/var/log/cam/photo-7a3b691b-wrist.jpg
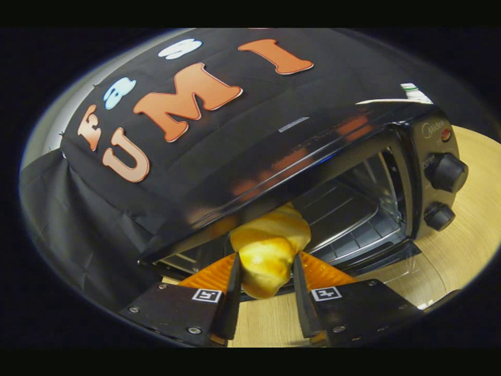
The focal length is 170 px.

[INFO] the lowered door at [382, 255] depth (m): 0.15
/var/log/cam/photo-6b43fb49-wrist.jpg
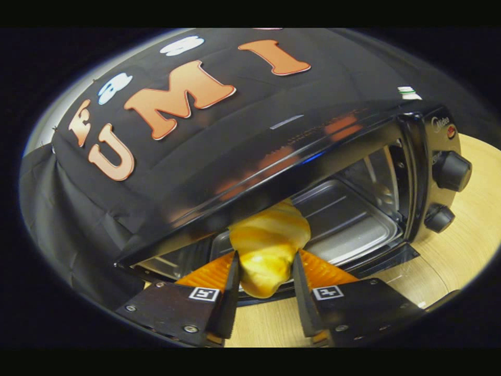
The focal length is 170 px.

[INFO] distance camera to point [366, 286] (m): 0.06
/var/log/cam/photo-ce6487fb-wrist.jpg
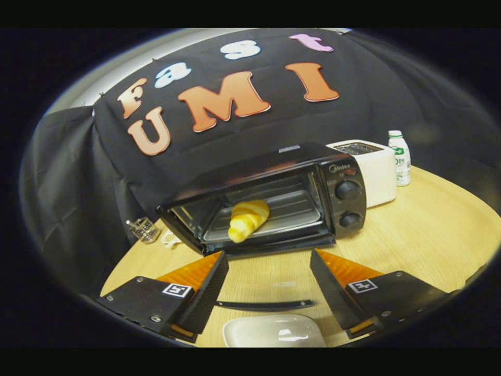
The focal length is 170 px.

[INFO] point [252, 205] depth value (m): 0.37
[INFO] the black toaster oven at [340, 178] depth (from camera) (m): 0.23
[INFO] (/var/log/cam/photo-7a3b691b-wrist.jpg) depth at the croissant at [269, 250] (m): 0.12
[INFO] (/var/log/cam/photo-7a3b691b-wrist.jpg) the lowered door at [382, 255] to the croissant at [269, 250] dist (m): 0.15
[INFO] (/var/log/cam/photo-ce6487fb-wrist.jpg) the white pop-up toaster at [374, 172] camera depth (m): 0.29
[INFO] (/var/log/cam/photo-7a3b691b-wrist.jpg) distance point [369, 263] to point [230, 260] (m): 0.17
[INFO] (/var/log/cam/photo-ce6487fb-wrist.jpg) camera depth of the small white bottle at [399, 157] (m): 0.32
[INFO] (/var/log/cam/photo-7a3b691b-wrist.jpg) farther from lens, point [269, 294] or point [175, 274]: point [175, 274]
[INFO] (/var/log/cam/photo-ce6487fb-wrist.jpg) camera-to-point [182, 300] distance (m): 0.06
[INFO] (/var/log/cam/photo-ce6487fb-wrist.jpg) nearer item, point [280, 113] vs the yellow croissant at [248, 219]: yellow croissant at [248, 219]
